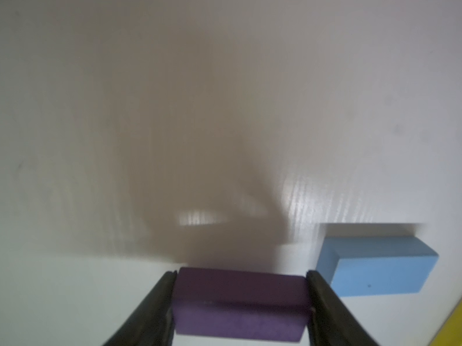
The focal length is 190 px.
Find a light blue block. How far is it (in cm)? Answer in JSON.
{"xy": [363, 265], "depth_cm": 10.0}
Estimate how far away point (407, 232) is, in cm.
11.4
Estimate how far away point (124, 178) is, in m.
0.084
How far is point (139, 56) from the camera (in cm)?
6.8
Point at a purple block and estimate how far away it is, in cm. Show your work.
Pixel: (225, 303)
Edges: (172, 299), (310, 309)
Apparent span = sqrt((310 - 172)^2 + (309 - 299)^2) = 138 px
Physical span: about 5.7 cm
Depth = focal length * physical span / apparent span = 190 * 5.7 / 138 = 7.8 cm
